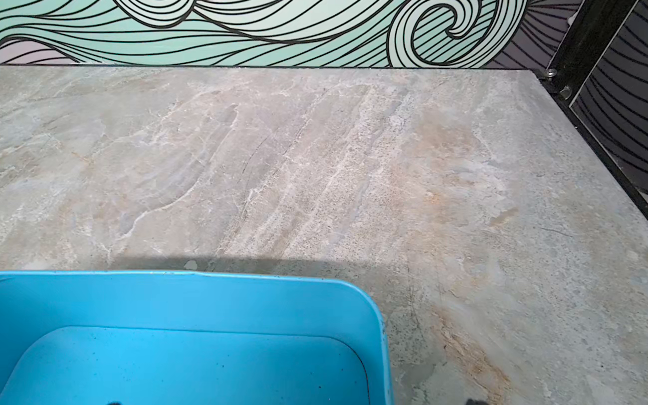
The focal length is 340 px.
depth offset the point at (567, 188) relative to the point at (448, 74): -0.11 m
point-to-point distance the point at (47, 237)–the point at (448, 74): 0.40 m
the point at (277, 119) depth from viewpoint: 0.32 m
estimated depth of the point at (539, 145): 0.31 m
